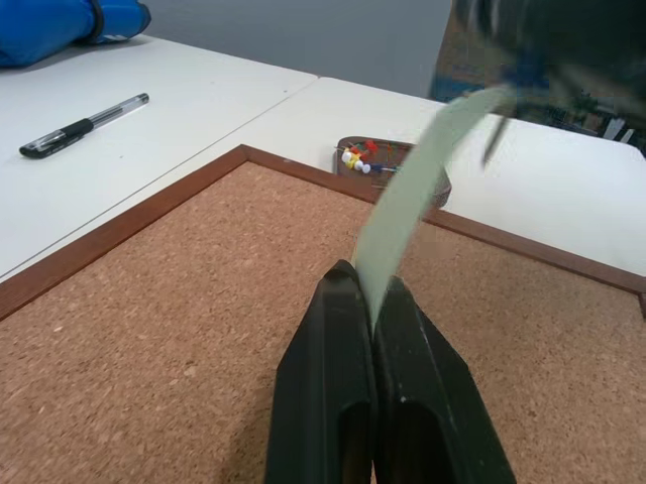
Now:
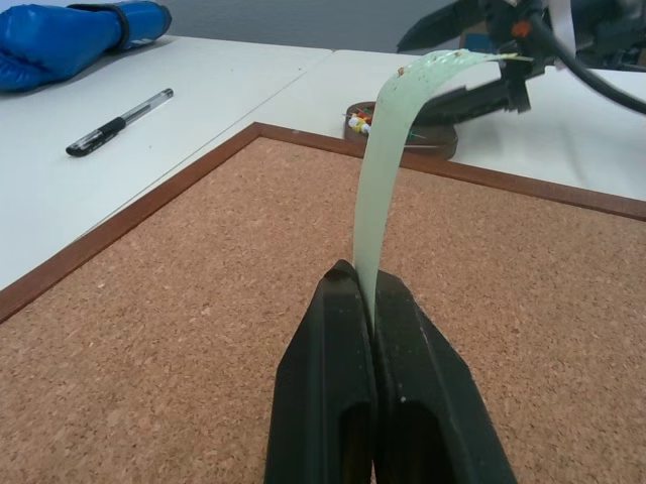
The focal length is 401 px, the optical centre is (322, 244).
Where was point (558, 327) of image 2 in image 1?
[574, 411]
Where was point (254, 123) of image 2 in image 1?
[242, 145]
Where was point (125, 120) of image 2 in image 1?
[93, 123]
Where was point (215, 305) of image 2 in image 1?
[201, 363]
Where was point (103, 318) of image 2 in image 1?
[59, 373]
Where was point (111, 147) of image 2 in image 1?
[74, 152]
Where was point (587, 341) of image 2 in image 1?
[605, 429]
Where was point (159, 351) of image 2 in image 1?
[131, 423]
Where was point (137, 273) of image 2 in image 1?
[105, 315]
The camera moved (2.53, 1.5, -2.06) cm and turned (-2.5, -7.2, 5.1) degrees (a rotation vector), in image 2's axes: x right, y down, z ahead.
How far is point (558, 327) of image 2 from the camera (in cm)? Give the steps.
In image 1: (574, 411)
Lens distortion: small
Corrected for the turn = (574, 411) rotated by (2.5, 7.2, -5.1) degrees = (660, 379)
Disparity in x = 660 - 558 = 102 px
Pixels from centre = 660 - 322 = 338 px
Depth = (focal length * move right - pixels from centre * move ahead) / disparity = (401 * 2.53 - 338 * (-2.06)) / 102 = (1014.53 - (-696.28)) / 102 = 1710.81 / 102 = 16.8 cm
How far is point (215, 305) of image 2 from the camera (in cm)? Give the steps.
In image 1: (201, 363)
Lens distortion: small
Corrected for the turn = (201, 363) rotated by (2.5, 7.2, -5.1) degrees = (265, 349)
Disparity in x = 265 - 215 = 50 px
Pixels from centre = 265 - 322 = -57 px
Depth = (focal length * move right - pixels from centre * move ahead) / disparity = (401 * 2.53 - (-57) * (-2.06)) / 50 = (1014.53 - 117.42) / 50 = 897.11 / 50 = 17.9 cm
